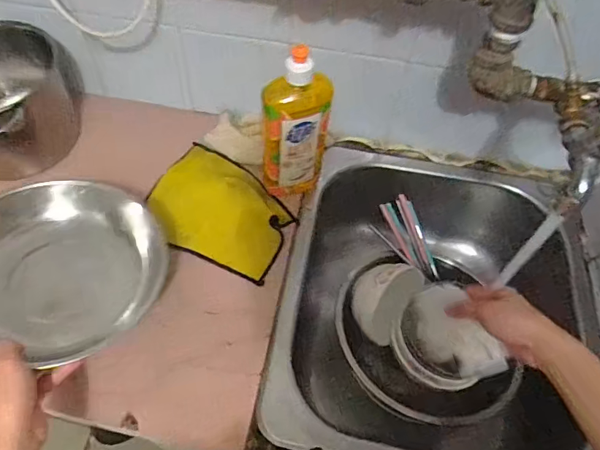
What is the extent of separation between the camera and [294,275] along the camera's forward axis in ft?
1.869

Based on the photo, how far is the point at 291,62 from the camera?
46.7 cm

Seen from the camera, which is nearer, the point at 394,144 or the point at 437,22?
the point at 437,22

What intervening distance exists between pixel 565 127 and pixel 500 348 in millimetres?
231

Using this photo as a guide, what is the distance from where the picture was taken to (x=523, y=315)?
452 millimetres

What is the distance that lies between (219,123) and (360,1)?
265mm

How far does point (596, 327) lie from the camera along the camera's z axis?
1.786ft

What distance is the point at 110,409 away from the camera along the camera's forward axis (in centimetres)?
46.2

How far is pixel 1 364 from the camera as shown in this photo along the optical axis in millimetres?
346

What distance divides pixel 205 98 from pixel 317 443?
485 mm

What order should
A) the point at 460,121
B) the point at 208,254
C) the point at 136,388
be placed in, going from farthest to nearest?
the point at 460,121
the point at 208,254
the point at 136,388

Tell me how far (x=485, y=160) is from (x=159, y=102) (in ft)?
1.601

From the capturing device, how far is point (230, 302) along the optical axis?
53.5 centimetres

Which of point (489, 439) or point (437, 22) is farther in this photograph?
point (489, 439)

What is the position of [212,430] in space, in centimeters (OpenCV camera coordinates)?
(-9.4, 22.0, 47.9)

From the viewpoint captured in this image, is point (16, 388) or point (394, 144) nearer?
point (16, 388)

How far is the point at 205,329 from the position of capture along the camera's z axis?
52.3 centimetres

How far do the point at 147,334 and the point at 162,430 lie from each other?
0.339ft

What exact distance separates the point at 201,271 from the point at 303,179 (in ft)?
0.580

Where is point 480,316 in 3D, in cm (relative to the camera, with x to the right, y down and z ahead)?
(18.5, 9.4, 48.7)

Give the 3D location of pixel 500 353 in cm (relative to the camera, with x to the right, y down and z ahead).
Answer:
(21.0, 13.6, 49.9)

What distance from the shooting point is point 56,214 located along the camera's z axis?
17.37 inches

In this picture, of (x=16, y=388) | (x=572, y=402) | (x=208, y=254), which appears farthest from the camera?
(x=208, y=254)
